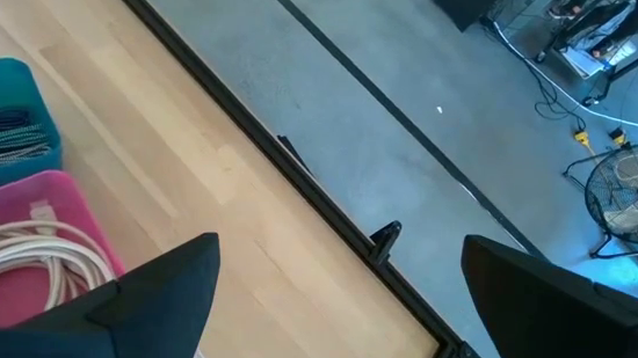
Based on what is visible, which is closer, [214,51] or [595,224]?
[214,51]

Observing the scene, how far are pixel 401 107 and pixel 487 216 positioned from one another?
0.71 metres

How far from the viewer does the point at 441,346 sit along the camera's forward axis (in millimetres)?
519

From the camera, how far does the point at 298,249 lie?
19.83 inches

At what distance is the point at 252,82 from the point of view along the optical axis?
169.0cm

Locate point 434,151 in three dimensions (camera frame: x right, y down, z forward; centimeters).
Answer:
(59.3, -14.3, 195.8)

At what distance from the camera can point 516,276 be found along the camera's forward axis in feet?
0.27

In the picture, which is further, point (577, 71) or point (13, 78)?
point (577, 71)

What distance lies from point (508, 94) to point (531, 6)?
0.65 m

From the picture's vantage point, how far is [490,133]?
2206 millimetres

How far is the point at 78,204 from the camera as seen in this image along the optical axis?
1.219 feet

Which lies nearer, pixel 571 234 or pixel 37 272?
pixel 37 272

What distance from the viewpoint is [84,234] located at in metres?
0.37

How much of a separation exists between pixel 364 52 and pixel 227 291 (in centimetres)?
187.7

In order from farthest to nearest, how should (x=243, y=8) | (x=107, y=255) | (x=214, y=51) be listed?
(x=243, y=8) > (x=214, y=51) > (x=107, y=255)

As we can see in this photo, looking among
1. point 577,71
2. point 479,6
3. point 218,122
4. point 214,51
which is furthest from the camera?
point 577,71

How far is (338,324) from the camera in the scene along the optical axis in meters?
0.48

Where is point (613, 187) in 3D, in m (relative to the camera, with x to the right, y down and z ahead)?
(1.642, 0.046, 2.126)

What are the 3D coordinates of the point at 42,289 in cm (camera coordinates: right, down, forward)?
(-27.6, 11.0, 36.4)

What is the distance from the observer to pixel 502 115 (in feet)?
7.67

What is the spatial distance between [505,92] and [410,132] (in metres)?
0.96

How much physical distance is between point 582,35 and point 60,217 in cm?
336.2

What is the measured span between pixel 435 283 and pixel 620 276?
1297 millimetres
